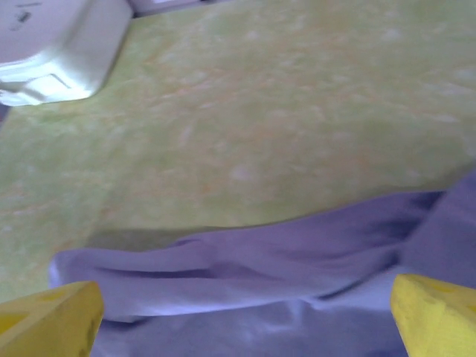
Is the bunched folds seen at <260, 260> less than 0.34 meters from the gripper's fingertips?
yes
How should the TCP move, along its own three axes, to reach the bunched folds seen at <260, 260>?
0.017 meters to the right / 0.112 meters down / 0.146 meters forward
